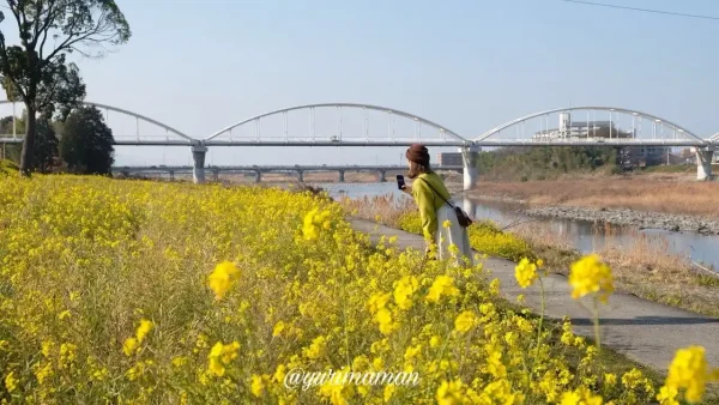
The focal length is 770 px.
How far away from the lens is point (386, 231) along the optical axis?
1268 centimetres

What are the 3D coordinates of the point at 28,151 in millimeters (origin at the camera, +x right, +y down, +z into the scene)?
(-12146, -1867, 28172)

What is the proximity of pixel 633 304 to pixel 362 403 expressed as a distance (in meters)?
4.49

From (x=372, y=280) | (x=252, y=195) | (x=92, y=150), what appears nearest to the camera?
(x=372, y=280)

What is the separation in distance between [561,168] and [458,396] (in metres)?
79.7

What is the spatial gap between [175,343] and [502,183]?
7261cm

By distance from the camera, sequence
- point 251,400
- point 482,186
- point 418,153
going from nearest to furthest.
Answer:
1. point 251,400
2. point 418,153
3. point 482,186

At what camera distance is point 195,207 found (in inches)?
373

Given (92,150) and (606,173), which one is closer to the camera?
(92,150)

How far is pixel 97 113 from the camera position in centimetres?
4675

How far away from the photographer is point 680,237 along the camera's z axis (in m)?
24.8

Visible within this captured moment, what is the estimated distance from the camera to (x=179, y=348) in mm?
3281

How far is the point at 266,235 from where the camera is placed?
6.45 metres

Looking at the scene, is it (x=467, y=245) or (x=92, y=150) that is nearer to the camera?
(x=467, y=245)

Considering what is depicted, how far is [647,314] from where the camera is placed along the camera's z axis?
234 inches

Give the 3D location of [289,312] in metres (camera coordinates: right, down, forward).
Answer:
(-0.34, 0.54, 3.77)

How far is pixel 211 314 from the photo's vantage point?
355cm

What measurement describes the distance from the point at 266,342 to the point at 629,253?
11406mm

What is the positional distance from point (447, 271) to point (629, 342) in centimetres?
143

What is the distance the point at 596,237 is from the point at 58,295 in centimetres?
1657

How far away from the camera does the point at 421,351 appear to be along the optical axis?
2.68 m

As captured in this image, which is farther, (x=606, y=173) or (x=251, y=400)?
(x=606, y=173)

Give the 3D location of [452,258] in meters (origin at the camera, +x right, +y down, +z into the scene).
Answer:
(0.56, 0.34, 4.62)
